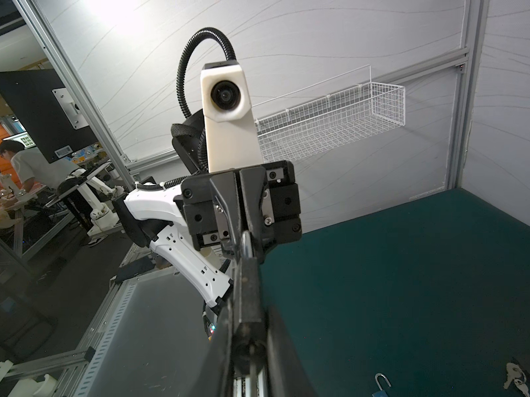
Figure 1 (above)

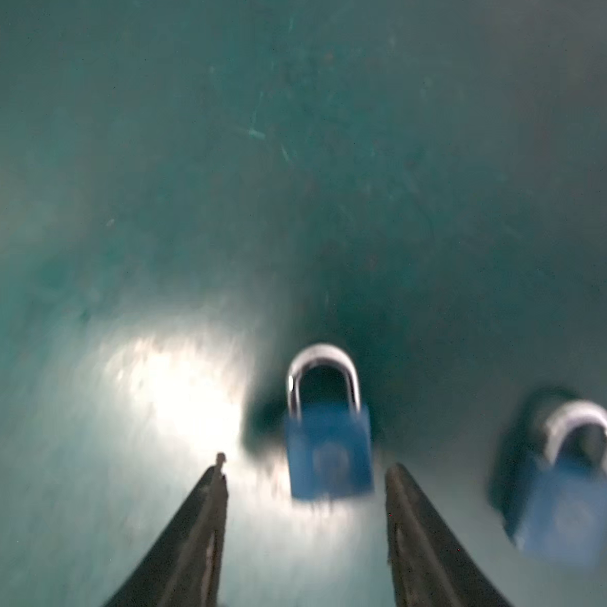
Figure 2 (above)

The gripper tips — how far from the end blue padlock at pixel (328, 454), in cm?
1.0
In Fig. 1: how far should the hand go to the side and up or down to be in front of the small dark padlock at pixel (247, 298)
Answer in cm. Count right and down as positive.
[0.0, -1.9]
